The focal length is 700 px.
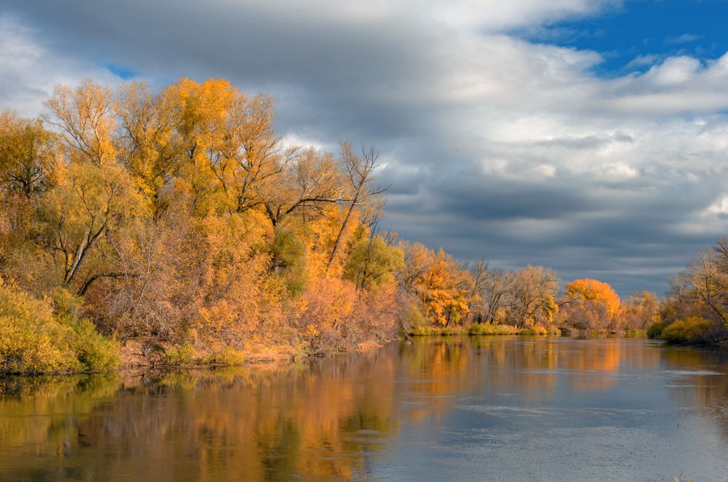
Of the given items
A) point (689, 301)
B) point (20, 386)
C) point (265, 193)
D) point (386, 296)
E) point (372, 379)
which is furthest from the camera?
point (689, 301)

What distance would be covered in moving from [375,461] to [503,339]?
6534 cm

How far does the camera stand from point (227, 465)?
1330cm

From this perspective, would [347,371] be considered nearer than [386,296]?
Yes

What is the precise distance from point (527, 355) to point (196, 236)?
82.6 ft

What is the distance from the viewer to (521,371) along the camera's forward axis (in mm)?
34052

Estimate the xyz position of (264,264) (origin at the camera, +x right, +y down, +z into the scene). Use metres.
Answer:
(-4.96, 1.20, 35.81)

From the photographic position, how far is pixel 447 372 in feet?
109

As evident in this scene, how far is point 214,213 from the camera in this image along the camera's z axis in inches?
1380

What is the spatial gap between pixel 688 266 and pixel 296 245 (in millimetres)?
47893

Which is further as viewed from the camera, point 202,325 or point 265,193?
point 265,193

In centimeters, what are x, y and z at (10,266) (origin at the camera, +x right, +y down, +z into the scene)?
(-1431, 109, 3000)

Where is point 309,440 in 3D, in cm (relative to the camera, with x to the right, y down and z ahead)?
(-120, 450, 1576)

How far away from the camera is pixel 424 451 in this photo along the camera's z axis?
47.9ft

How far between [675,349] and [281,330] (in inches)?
1418

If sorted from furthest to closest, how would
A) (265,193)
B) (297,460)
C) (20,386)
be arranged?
(265,193), (20,386), (297,460)

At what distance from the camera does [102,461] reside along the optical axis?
13.6m

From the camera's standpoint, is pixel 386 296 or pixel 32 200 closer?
pixel 32 200

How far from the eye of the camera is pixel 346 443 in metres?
15.4

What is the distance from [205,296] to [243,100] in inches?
439

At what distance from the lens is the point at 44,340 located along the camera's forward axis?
25607mm

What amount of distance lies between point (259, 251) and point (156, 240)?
663 centimetres

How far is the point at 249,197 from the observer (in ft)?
125
